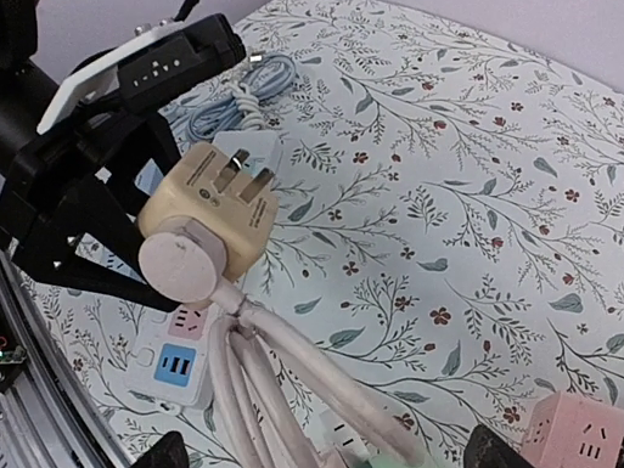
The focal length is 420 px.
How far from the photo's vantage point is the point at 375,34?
22.81 inches

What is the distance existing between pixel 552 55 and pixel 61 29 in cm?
73.0

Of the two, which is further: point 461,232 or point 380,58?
point 380,58

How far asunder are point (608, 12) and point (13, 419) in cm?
86.2

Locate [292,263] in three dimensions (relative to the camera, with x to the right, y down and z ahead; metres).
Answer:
(-0.018, 0.028, 0.393)

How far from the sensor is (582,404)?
22.5 cm

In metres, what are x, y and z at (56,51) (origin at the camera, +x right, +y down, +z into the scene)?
(-0.393, -0.281, 0.513)

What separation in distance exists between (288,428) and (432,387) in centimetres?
17.4

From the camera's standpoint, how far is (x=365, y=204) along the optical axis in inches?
16.34

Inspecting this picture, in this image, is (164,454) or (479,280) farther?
(479,280)

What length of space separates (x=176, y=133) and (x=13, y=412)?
0.408m

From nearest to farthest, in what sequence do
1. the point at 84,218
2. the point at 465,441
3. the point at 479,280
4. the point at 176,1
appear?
the point at 84,218
the point at 465,441
the point at 479,280
the point at 176,1

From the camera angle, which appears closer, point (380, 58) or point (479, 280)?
point (479, 280)

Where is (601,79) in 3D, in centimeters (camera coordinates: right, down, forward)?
(40.7, -22.0, 45.9)

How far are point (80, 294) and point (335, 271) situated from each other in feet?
0.944

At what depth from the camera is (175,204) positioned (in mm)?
170

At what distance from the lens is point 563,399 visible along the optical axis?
0.231 meters

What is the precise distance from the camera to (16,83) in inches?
6.29

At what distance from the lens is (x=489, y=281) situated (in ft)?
1.139

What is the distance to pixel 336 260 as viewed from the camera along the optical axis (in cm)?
38.7

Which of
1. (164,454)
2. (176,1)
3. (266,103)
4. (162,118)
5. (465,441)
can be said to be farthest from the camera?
(176,1)

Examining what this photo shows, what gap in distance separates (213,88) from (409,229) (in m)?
0.367

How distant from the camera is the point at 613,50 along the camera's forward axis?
414mm
